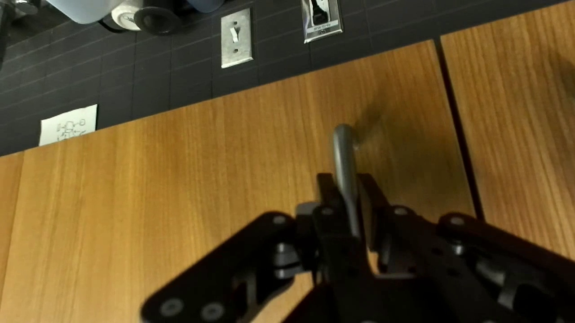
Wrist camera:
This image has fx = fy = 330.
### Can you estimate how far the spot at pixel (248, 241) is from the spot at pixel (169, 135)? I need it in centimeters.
They're about 15.3cm apart.

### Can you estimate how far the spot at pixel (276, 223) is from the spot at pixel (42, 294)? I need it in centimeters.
They're about 23.7cm apart.

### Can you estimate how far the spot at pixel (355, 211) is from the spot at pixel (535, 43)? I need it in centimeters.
They're about 12.0cm apart.

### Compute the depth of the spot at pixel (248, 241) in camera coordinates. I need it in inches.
The spot at pixel (248, 241) sits about 4.2in away.

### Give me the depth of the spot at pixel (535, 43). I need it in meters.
0.158m or so.

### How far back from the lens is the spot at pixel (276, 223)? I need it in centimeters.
The camera is 11.6cm from the spot at pixel (276, 223).

